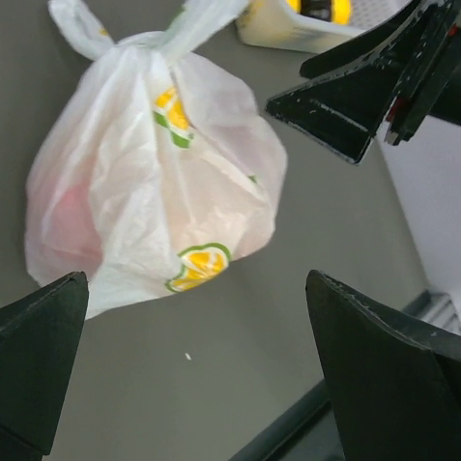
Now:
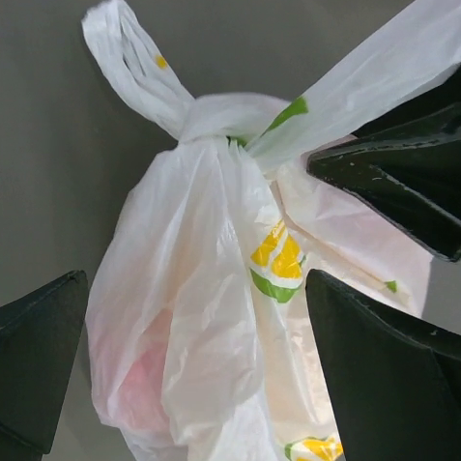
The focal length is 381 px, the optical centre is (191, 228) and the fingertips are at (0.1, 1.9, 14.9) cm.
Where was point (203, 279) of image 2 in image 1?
[120, 122]
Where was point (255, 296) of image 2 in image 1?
[157, 126]
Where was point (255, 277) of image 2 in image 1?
[157, 115]
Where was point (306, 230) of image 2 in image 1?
[197, 127]
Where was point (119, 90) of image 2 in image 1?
[73, 40]
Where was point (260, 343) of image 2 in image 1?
[159, 160]
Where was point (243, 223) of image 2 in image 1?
[149, 84]
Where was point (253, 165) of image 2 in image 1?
[158, 54]
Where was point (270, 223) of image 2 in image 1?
[167, 85]
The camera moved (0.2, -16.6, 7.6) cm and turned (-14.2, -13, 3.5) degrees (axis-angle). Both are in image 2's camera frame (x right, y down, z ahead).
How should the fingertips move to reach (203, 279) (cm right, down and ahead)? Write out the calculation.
Same point in image 1: (120, 122)
Lens distortion: small
Corrected for the turn = (120, 122) rotated by (14.2, 13, -3.5) degrees = (195, 16)
Shift in y = 16 - 279 = -263 px
Pixels from centre = 16 - 228 = -212 px
Depth = (focal length * move down - pixels from centre * move ahead) / shift = (381 * (-16.6) - (-212) * 7.6) / (-263) = (-6324.6 - (-1611.2)) / (-263) = -4713.4 / (-263) = 17.9 cm
Right of the camera = (x - centre x) * depth / focal length = (203 - 191) * 17.9 / 381 = 0.6 cm
Down from the camera = (y - centre y) * depth / focal length = (279 - 228) * 17.9 / 381 = 2.4 cm
Offset = (right, down, depth) - fingertips = (0.6, 2.4, 17.9) - (0.1, 1.9, 14.9) = (0.5, 0.5, 3.0) cm
Between the fingers? no
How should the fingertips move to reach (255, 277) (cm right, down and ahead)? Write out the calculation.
Same point in image 1: (157, 115)
Lens distortion: small
Corrected for the turn = (157, 115) rotated by (14.2, 13, -3.5) degrees = (235, 1)
Shift in y = 1 - 277 = -276 px
Pixels from centre = 1 - 228 = -227 px
Depth = (focal length * move down - pixels from centre * move ahead) / shift = (381 * (-16.6) - (-227) * 7.6) / (-276) = (-6324.6 - (-1725.2)) / (-276) = -4599.4 / (-276) = 16.7 cm
Right of the camera = (x - centre x) * depth / focal length = (255 - 191) * 16.7 / 381 = 2.8 cm
Down from the camera = (y - centre y) * depth / focal length = (277 - 228) * 16.7 / 381 = 2.1 cm
Offset = (right, down, depth) - fingertips = (2.8, 2.1, 16.7) - (0.1, 1.9, 14.9) = (2.7, 0.2, 1.8) cm
Between the fingers? maybe
